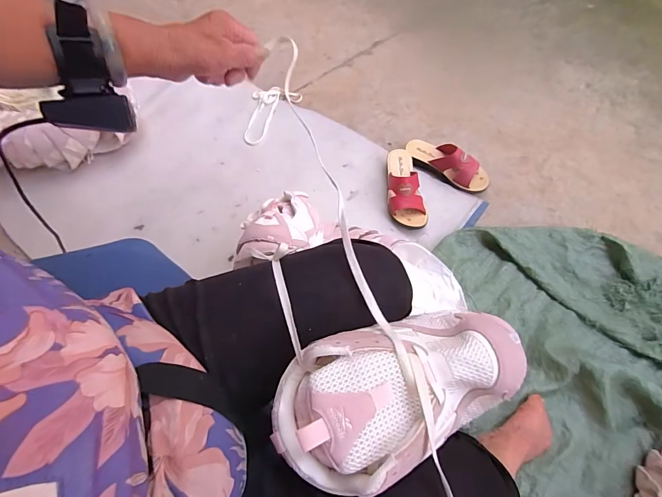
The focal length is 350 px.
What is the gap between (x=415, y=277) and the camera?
739mm

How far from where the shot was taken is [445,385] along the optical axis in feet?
0.957

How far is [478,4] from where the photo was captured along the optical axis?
1273 millimetres

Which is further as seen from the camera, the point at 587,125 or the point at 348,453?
the point at 587,125

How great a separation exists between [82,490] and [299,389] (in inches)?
6.70

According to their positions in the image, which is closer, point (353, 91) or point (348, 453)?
point (348, 453)

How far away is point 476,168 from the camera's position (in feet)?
2.971

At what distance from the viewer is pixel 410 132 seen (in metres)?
1.023

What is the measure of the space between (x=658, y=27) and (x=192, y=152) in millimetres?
1560

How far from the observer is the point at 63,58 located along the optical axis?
0.294m

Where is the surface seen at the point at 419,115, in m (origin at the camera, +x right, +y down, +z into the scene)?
(0.259, -0.392, 1.041)

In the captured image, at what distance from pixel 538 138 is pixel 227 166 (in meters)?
0.876

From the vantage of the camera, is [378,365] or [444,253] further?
[444,253]

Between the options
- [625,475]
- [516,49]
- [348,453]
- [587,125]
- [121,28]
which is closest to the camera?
[348,453]

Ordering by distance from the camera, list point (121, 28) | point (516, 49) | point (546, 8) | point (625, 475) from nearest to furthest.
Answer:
point (121, 28) < point (625, 475) < point (516, 49) < point (546, 8)

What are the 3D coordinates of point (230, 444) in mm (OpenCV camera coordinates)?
(-87, 168, 305)

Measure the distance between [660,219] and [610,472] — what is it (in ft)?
1.987

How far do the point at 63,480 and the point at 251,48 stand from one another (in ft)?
1.302

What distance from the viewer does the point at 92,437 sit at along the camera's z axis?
7.15 inches

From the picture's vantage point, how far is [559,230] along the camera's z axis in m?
0.821

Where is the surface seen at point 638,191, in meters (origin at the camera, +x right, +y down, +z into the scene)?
(0.783, -0.144, 0.901)

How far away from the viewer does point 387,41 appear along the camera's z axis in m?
1.216

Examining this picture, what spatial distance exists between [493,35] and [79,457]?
1.468 meters
